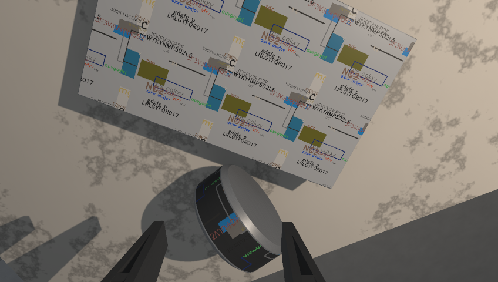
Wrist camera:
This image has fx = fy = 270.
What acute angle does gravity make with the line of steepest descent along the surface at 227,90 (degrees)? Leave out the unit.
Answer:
90
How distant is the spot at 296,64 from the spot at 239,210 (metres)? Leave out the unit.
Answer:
0.110
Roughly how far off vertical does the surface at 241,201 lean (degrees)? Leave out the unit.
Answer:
1
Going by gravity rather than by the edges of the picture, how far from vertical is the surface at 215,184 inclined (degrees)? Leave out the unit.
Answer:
19
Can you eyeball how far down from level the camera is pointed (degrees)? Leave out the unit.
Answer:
71
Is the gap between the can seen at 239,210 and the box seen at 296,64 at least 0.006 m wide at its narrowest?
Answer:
yes
